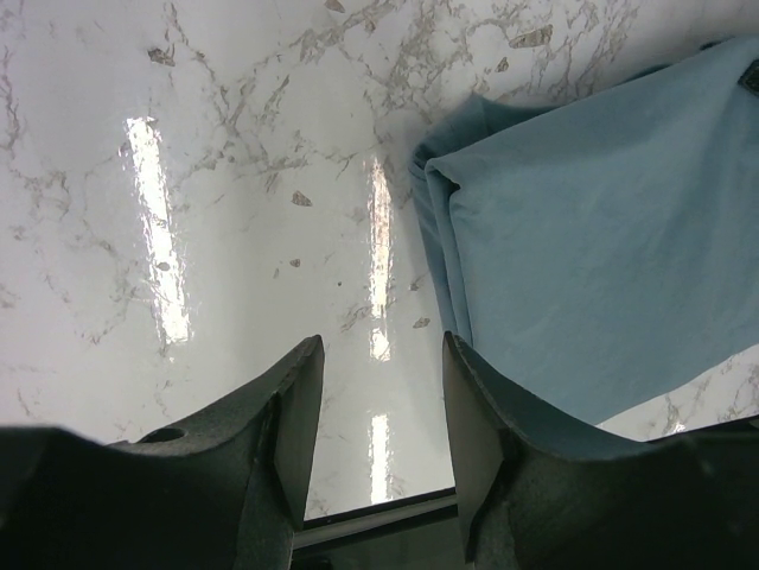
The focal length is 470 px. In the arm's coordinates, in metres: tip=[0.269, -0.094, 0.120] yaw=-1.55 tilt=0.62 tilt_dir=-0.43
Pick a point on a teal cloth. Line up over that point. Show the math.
Teal cloth: pixel (588, 226)
Going straight down, the gripper lands at: (321, 258)
Error right in the picture ≈ 0.145 m
Error up in the picture ≈ 0.014 m
Picture right, in the arm's axes = (cos(yaw), sin(yaw)) = (cos(-1.55), sin(-1.55)) = (0.021, -1.000)
Picture up, in the arm's axes = (-sin(yaw), cos(yaw)) = (1.000, 0.021)
Move = error right × picture right + error up × picture up = 0.145 × (0.021, -1.000) + 0.014 × (1.000, 0.021) = (0.017, -0.145) m
Goal = tip + move = (0.269, -0.094) + (0.017, -0.145) = (0.286, -0.239) m
Distance to move = √(0.017² + (-0.145)²) = 0.146 m
Lined up before moving (within 0.02 m)? 0.146 ≥ 0.02, so no
